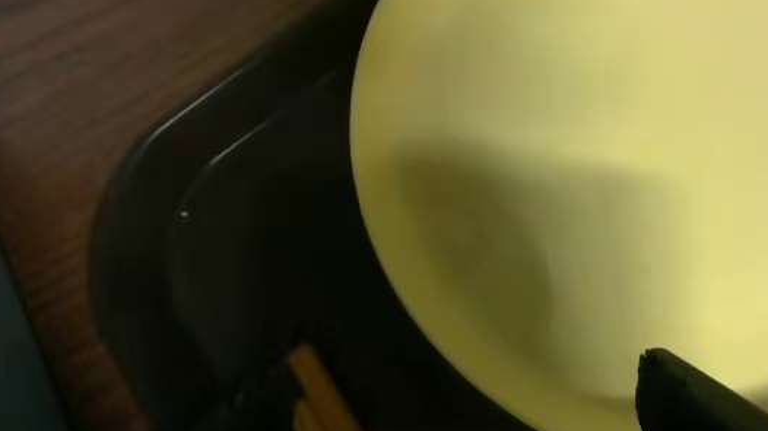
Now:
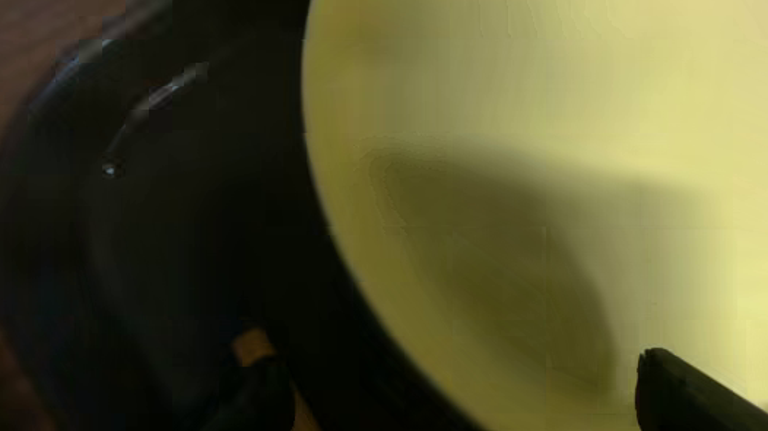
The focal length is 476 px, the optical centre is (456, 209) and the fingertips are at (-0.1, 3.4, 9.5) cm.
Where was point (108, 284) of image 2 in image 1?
[184, 307]
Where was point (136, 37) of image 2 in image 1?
[215, 99]
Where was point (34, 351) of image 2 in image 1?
[130, 360]
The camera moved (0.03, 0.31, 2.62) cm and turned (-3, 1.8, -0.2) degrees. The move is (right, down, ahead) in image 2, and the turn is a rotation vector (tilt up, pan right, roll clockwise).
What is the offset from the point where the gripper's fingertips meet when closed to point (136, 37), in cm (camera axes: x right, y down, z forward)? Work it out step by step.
Match in image 1: (215, 99)
Lens distortion: small
Without the rotation = (215, 99) rotated by (3, -1.8, 0.2) degrees = (193, 69)
Parallax in x = 193 - 136 = 57 px
Pixels from centre = 193 - 456 = -263 px
Depth = (focal length × move right - pixels from centre × move ahead) / parallax = (476 × 0.03 - (-263) × 2.62) / 57 = (14.28 - (-689.06)) / 57 = 703.34 / 57 = 12.3 cm
Right of the camera = (x - centre x) × depth / focal length = (136 - 456) × 12.3 / 476 = -8.3 cm
Down from the camera = (y - centre y) × depth / focal length = (37 - 209) × 12.3 / 476 = -4.4 cm
From the fingertips = (right, down, depth) - fingertips = (-8.3, -4.4, 12.3) - (-0.1, 3.4, 9.5) = (-8.2, -7.8, 2.8) cm
Between the fingers? no
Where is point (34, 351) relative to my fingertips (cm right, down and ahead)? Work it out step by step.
Match in image 1: (130, 360)
Lens distortion: small
Without the rotation = (130, 360) rotated by (3, -1.8, 0.2) degrees = (112, 335)
Parallax in x = 112 - 34 = 78 px
Pixels from centre = 112 - 456 = -344 px
Depth = (focal length × move right - pixels from centre × move ahead) / parallax = (476 × 0.03 - (-344) × 2.62) / 78 = (14.28 - (-901.28)) / 78 = 915.56 / 78 = 11.7 cm
Right of the camera = (x - centre x) × depth / focal length = (34 - 456) × 11.7 / 476 = -10.4 cm
Down from the camera = (y - centre y) × depth / focal length = (351 - 209) × 11.7 / 476 = 3.5 cm
From the fingertips = (right, down, depth) - fingertips = (-10.4, 3.5, 11.7) - (-0.1, 3.4, 9.5) = (-10.3, 0.1, 2.2) cm
Between the fingers? no
